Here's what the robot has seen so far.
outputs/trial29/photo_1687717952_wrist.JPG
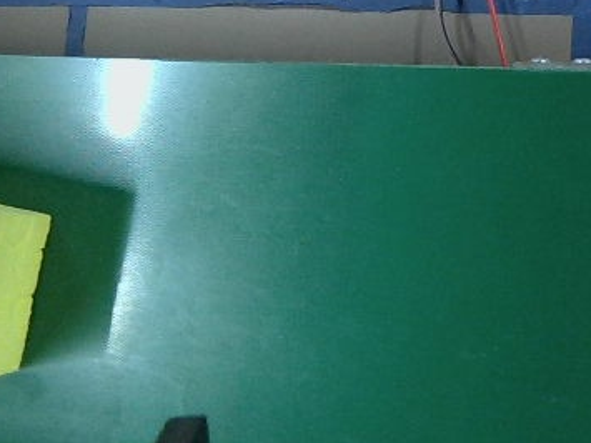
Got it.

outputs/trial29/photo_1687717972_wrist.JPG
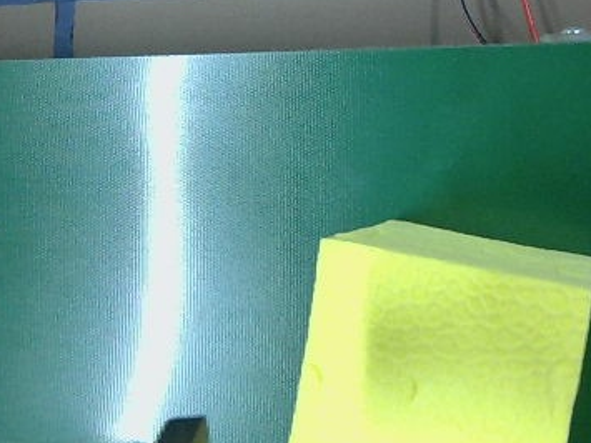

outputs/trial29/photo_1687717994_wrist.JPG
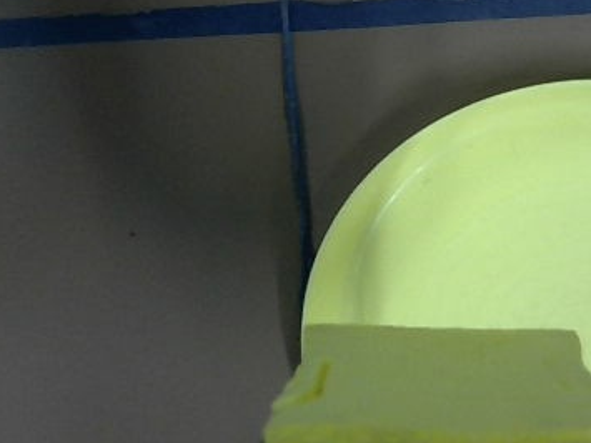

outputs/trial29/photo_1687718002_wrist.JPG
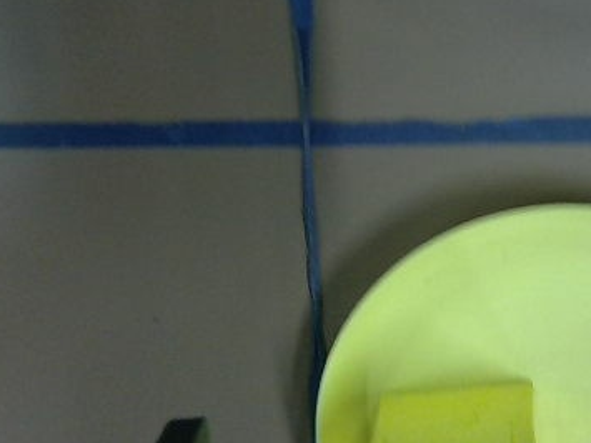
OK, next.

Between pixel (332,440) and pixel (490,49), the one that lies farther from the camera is pixel (332,440).
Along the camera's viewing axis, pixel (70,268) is three hundred thirty-six millimetres out.
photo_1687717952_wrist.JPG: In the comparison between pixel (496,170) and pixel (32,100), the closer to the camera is pixel (496,170).
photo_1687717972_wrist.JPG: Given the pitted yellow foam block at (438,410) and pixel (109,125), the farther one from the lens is pixel (109,125).
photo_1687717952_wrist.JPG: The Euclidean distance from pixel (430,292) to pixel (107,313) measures one hundred nineteen millimetres.
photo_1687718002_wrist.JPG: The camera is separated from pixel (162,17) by two hundred ninety-three millimetres.
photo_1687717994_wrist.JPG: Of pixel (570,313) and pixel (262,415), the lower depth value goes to pixel (570,313).
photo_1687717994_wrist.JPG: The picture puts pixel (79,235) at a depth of three hundred seven millimetres.
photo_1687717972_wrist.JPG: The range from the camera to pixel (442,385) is one hundred sixty-three millimetres.
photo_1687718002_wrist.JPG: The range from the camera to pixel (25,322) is three hundred forty-nine millimetres.
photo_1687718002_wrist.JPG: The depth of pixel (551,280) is two hundred ninety-one millimetres.
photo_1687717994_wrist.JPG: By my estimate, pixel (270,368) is three hundred three millimetres from the camera.
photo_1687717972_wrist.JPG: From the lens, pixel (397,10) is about two hundred ninety-four millimetres away.
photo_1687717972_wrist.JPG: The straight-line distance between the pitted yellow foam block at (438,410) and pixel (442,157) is eighty-three millimetres.
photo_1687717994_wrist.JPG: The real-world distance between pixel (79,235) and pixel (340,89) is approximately one hundred twenty millimetres.
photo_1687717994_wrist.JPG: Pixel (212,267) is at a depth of two hundred ninety-five millimetres.
